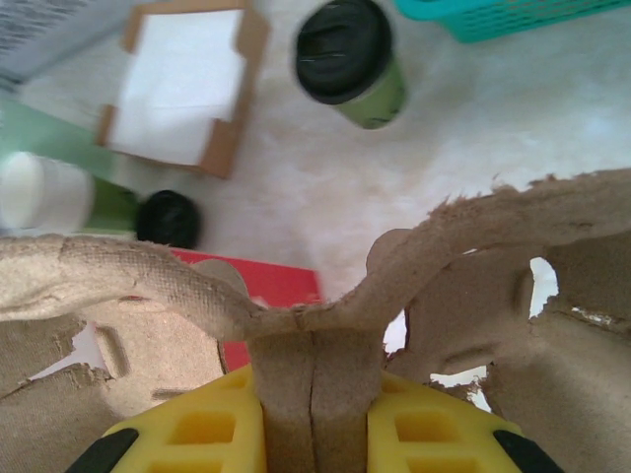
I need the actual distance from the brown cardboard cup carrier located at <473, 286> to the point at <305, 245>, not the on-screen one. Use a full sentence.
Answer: The 3D distance between the brown cardboard cup carrier located at <473, 286> and the point at <305, 245> comes to 33.7 centimeters.
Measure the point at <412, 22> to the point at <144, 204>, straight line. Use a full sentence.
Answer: The estimated distance from the point at <144, 204> to the point at <412, 22> is 38.6 centimeters.
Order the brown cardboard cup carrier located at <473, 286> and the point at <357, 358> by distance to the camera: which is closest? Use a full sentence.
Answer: Between the brown cardboard cup carrier located at <473, 286> and the point at <357, 358>, the one closer to the camera is the point at <357, 358>.
